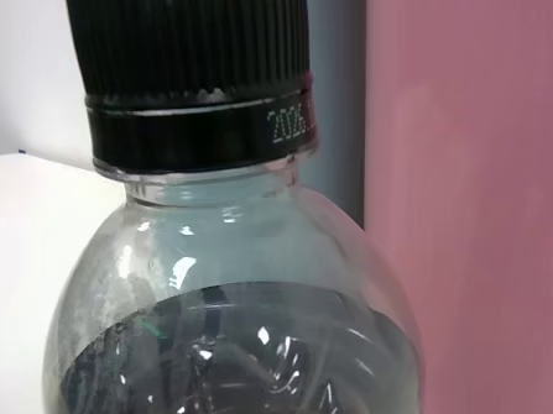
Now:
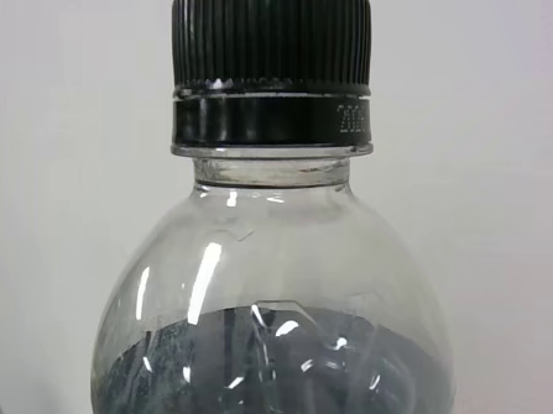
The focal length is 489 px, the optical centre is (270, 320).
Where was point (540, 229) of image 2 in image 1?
out of view
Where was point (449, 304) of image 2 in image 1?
out of view
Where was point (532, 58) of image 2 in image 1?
out of view
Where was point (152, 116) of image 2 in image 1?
out of view
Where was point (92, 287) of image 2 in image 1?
out of view
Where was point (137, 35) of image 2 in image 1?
out of view
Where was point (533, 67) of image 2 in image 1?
out of view
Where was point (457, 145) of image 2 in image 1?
out of view
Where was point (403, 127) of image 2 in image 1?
out of view
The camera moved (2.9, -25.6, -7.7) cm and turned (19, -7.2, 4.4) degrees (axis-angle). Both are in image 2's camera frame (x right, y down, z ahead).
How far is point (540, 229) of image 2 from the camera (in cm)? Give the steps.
In image 1: out of view, so can't triangulate
Estimated depth ≈ 25.5 cm
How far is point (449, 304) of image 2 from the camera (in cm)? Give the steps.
In image 1: out of view, so can't triangulate
Estimated depth ≈ 30.4 cm
